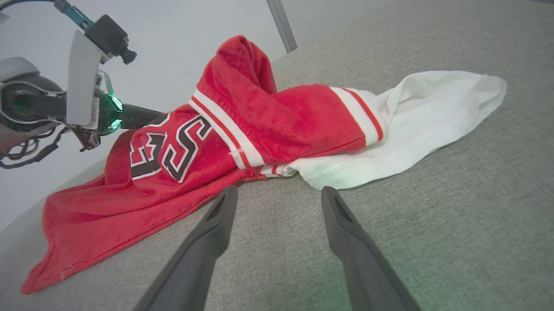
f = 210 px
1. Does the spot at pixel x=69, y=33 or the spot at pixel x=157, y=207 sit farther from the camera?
spot at pixel x=69, y=33
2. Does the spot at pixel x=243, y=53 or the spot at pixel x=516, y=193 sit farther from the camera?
spot at pixel x=243, y=53
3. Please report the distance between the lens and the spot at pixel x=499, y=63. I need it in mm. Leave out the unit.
157
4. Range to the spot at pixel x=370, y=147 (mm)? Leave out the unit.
152
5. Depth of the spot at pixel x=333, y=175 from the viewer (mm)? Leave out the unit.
146
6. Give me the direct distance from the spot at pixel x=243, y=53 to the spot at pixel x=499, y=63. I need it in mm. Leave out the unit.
197
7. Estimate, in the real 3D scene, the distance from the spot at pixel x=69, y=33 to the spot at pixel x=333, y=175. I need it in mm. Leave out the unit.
634
